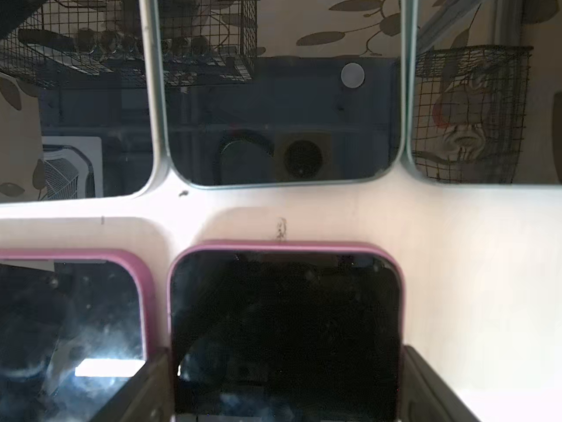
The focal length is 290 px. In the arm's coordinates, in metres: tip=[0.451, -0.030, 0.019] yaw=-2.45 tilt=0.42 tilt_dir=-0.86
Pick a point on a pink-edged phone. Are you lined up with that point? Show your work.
Pink-edged phone: pixel (285, 315)
Where the gripper would land: (282, 362)
Offset right in the picture ≈ 0.001 m
Offset up in the picture ≈ 0.017 m
Picture right, in the arm's axes = (cos(yaw), sin(yaw)) = (cos(-2.45), sin(-2.45)) = (-0.770, -0.638)
Picture up, in the arm's axes = (-sin(yaw), cos(yaw)) = (0.638, -0.770)
Move = offset right × picture right + offset up × picture up = 0.001 × (-0.770, -0.638) + 0.017 × (0.638, -0.770) = (0.010, -0.014) m
New position = tip + move = (0.451, -0.030) + (0.010, -0.014) = (0.461, -0.044) m
Distance to move = √(0.010² + (-0.014)²) = 0.017 m
Lined up (within 0.02 m)? 0.017 < 0.02, so yes
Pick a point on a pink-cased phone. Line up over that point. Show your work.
Pink-cased phone: pixel (325, 247)
Where the gripper would land: (282, 362)
Offset right in the picture ≈ 0.013 m
Offset up in the picture ≈ 0.036 m
Picture right, in the arm's axes = (cos(yaw), sin(yaw)) = (cos(-2.45), sin(-2.45)) = (-0.770, -0.638)
Picture up, in the arm's axes = (-sin(yaw), cos(yaw)) = (0.638, -0.770)
Move = offset right × picture right + offset up × picture up = 0.013 × (-0.770, -0.638) + 0.036 × (0.638, -0.770) = (0.013, -0.036) m
New position = tip + move = (0.451, -0.030) + (0.013, -0.036) = (0.464, -0.066) m
Distance to move = √(0.013² + (-0.036)²) = 0.038 m
Lined up already (within 0.02 m)? 0.038 ≥ 0.02, so no
